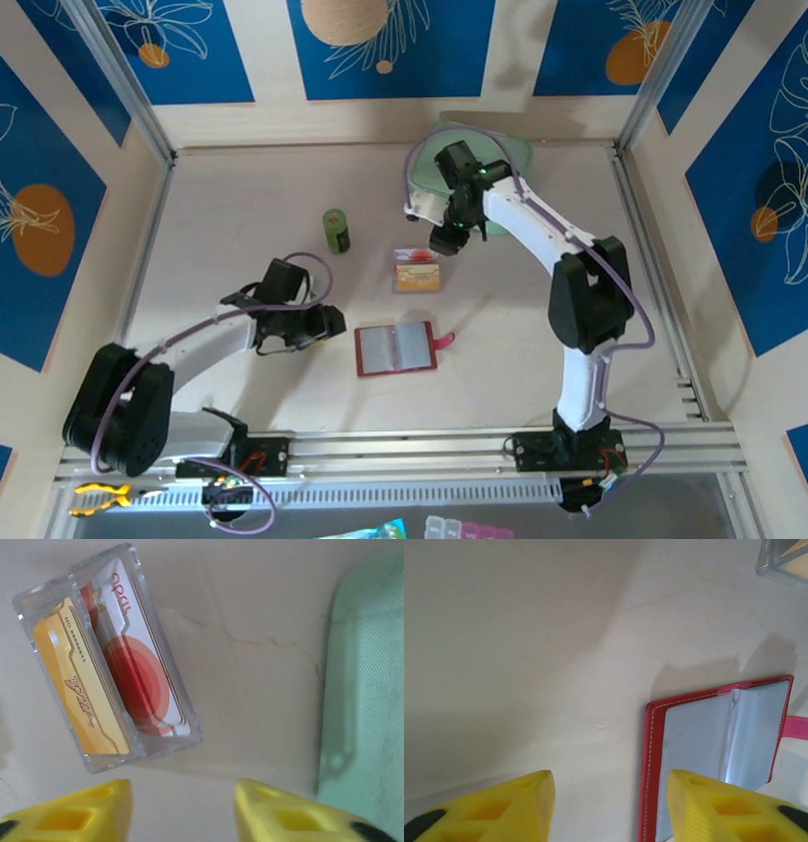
Query: Where is the mint-green case at pixel (x=369, y=667) left-right relative to the gripper fingers, and how far?
Result: right by 11.4cm
Query: To center the gripper on the credit cards at pixel (x=87, y=695), go left or right?
Result: left
Query: Along the approach axis only, how far from the fingertips to the credit cards at pixel (x=87, y=695)?
Result: around 7.2cm
Query: Suppose you drive the end effector forward by 4.1cm. Would you still come up short of the mint-green case at pixel (x=369, y=667)?
Result: yes
